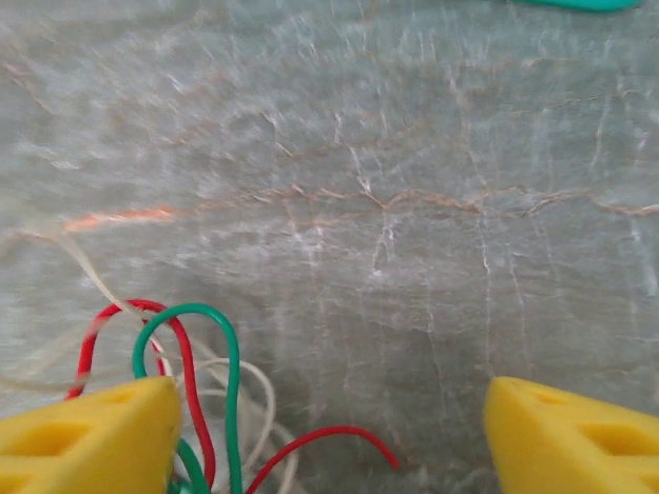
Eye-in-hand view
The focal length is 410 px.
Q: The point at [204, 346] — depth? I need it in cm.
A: 14 cm.
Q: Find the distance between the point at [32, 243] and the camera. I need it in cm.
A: 17 cm.
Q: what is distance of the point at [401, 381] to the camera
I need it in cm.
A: 12 cm.
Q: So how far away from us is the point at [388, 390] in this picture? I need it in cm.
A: 12 cm.
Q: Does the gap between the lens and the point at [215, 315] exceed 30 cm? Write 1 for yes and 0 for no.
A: 0
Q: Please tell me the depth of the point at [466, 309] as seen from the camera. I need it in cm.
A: 12 cm.
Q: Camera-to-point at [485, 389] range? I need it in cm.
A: 12 cm.
